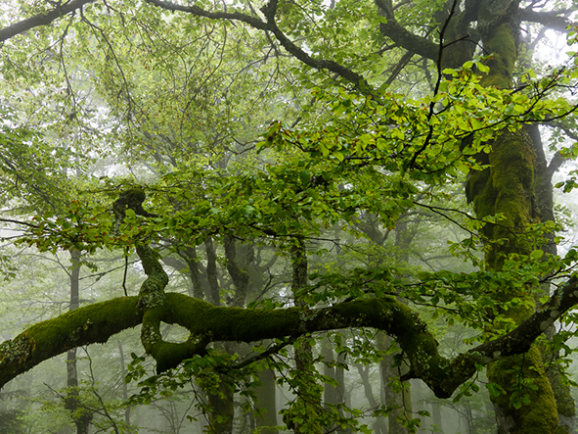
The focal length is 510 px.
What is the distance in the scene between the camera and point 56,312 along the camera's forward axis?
1586cm

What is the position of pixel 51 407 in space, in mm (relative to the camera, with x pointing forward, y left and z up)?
(9566, 4661, -3740)

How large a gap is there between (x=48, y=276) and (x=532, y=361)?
65.3 ft

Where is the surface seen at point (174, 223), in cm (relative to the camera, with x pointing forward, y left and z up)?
(408, 94, -7)

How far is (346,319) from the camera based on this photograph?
178 inches

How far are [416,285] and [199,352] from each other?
2027 mm

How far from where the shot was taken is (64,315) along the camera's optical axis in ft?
17.3

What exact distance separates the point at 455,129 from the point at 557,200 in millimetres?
22514

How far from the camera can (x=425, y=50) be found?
7.96 meters

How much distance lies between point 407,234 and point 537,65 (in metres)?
5.71

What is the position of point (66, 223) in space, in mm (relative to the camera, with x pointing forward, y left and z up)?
(4364, 1945, -76)

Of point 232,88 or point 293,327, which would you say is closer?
point 293,327

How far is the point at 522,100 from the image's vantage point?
3.87m

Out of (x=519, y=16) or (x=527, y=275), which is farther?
(x=519, y=16)

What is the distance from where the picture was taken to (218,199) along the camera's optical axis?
4511mm

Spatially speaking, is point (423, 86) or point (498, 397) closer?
point (498, 397)

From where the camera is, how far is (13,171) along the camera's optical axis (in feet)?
28.0

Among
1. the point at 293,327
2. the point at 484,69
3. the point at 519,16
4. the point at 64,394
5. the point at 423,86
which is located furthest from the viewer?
the point at 423,86

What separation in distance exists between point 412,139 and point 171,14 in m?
8.33

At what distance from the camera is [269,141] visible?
4159mm

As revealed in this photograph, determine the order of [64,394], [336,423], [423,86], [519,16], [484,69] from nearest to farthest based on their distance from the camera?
[484,69] → [336,423] → [519,16] → [64,394] → [423,86]

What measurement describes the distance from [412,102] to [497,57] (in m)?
3.71

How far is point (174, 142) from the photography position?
38.6 ft
